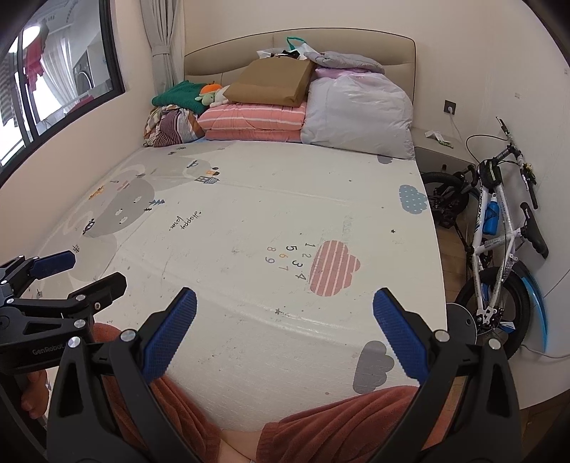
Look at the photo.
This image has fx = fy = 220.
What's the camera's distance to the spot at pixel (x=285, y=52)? about 981 millimeters
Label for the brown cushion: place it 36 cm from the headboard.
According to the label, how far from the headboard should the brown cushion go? The label says it should go 36 cm from the headboard.
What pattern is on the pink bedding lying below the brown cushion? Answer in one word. Stripes
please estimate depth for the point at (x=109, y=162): about 1112 millimeters
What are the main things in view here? Bed, pillows, folded bedding, bicycle, window, curtain, black gripper
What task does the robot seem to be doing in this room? Making or tidying a bed
